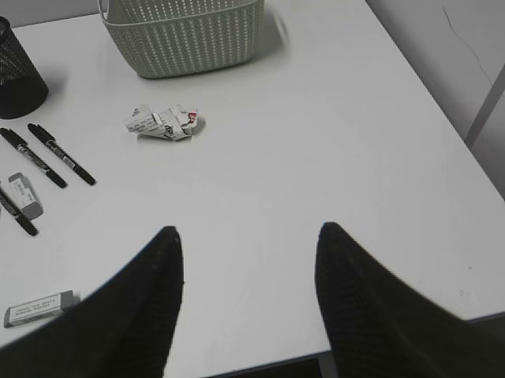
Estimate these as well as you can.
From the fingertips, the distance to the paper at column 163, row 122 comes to 338 mm.
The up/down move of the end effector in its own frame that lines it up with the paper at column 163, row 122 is 53 mm down.
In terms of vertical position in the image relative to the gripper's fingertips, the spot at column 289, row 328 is further down.
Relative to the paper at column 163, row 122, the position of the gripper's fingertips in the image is lower.
